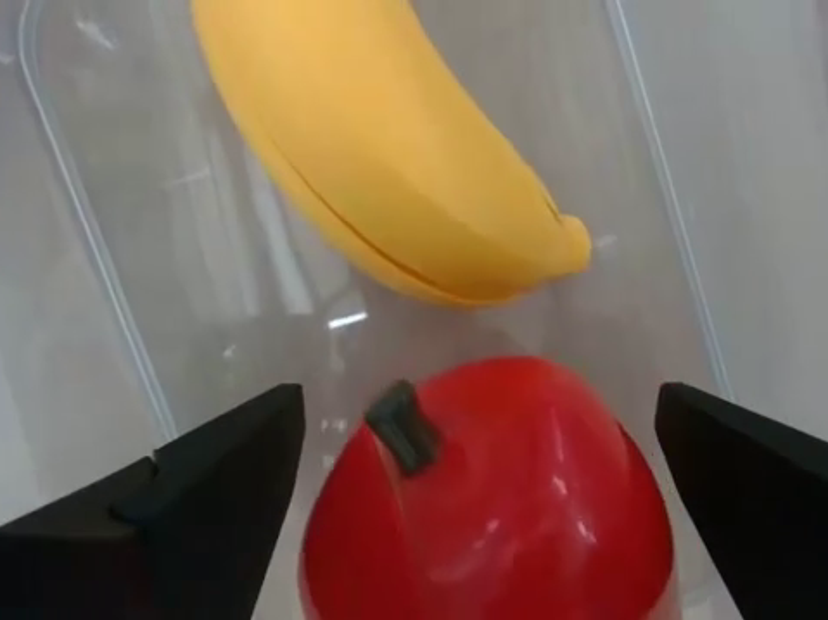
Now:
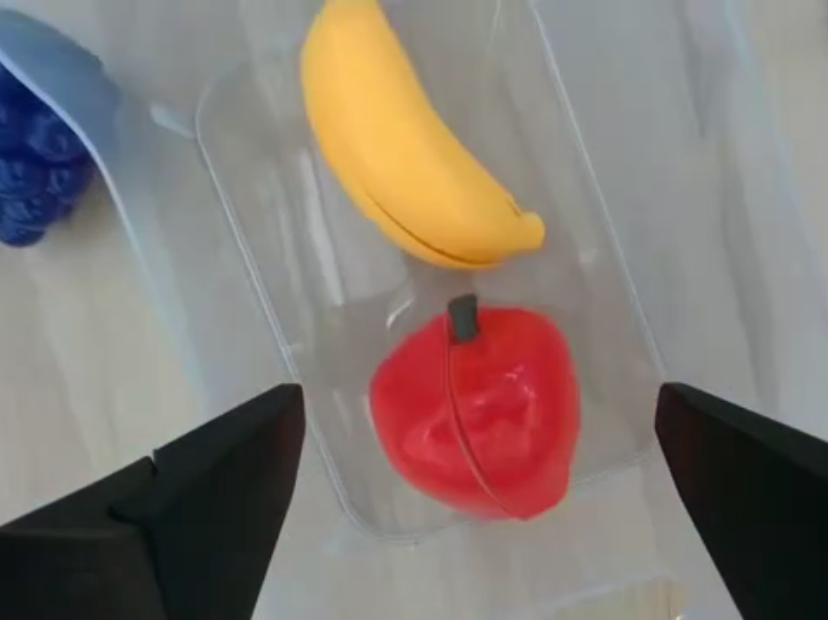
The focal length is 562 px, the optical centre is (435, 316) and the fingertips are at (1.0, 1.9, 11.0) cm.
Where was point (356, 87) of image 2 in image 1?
out of view
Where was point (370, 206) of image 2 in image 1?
[301, 191]
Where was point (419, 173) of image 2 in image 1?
[400, 136]
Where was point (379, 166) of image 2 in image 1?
[321, 124]
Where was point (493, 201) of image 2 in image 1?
[519, 197]
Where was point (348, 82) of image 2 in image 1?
out of view
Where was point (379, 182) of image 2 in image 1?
[316, 155]
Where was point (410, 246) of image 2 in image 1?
[368, 258]
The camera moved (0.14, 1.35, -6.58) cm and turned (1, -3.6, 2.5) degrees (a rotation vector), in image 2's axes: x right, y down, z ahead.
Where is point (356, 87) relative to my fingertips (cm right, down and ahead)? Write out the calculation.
Match in image 1: out of view, so can't triangulate
Depth by eye ~ 14.3 cm
Right of the camera = (x - centre x) * depth / focal length = (356 - 435) * 14.3 / 562 = -2.0 cm
Down from the camera = (y - centre y) * depth / focal length = (87 - 316) * 14.3 / 562 = -5.8 cm
Offset = (right, down, depth) - fingertips = (-2.0, -5.8, 14.3) - (1.0, 1.9, 11.0) = (-3.0, -7.7, 3.3) cm
If I closed now, would that point be between the fingertips? no
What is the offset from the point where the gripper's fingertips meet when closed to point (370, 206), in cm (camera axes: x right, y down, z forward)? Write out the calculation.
Match in image 1: (301, 191)
Lens distortion: small
With the camera's turn undone = (301, 191) rotated by (-1, 3.6, -2.5) degrees = (333, 208)
Disparity in x = 333 - 370 = -37 px
Pixels from centre = 333 - 435 = -102 px
Depth = (focal length * move right - pixels from centre * move ahead) / disparity = (562 * 0.14 - (-102) * (-6.58)) / (-37) = (78.68 - 671.16) / (-37) = -592.48 / (-37) = 16.0 cm
Right of the camera = (x - centre x) * depth / focal length = (370 - 435) * 16.0 / 562 = -1.9 cm
Down from the camera = (y - centre y) * depth / focal length = (206 - 316) * 16.0 / 562 = -3.1 cm
Offset = (right, down, depth) - fingertips = (-1.9, -3.1, 16.0) - (1.0, 1.9, 11.0) = (-2.9, -5.0, 5.0) cm
If I closed now, would that point be between the fingertips? no
